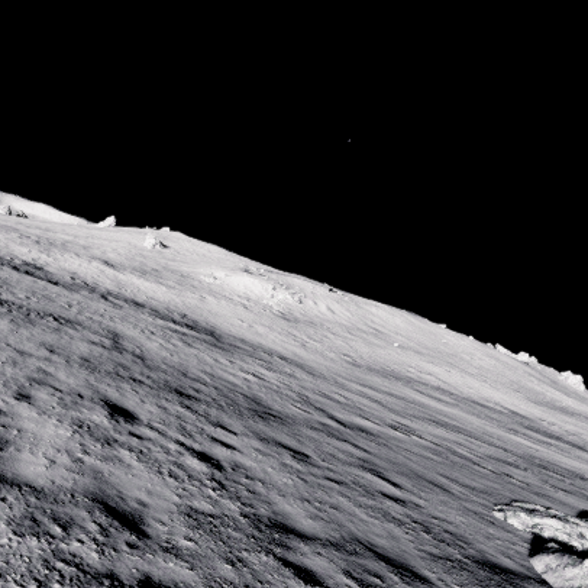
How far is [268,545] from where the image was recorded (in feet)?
19.7

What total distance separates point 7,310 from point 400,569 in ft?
46.6

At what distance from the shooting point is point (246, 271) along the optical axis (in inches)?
2422

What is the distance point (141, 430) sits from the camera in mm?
8441

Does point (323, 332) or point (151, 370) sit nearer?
point (151, 370)

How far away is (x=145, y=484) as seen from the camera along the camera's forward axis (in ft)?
21.1

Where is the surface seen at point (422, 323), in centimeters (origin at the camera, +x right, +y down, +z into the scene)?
(1873, 475, 7293)

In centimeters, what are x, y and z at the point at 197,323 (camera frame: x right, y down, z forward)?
(-673, 210, 3098)

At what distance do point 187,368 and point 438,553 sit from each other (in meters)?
10.1

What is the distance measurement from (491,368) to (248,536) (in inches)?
2403

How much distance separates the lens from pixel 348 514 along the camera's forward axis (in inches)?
319

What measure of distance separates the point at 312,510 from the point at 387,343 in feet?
152

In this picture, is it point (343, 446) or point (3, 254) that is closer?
point (343, 446)

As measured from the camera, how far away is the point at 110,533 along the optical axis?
16.1 feet

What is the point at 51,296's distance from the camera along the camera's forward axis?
21.0 meters

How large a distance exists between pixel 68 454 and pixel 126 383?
16.3 ft

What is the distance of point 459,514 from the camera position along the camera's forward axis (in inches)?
410

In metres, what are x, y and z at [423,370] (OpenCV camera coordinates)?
(11.98, 7.41, 45.87)

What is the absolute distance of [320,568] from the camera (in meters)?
5.90

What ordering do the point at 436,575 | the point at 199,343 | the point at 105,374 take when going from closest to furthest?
the point at 436,575, the point at 105,374, the point at 199,343

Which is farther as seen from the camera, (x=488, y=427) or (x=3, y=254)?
(x=3, y=254)

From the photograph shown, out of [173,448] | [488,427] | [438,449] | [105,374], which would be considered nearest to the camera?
[173,448]

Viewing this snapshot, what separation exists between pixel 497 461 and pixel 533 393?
41319 millimetres
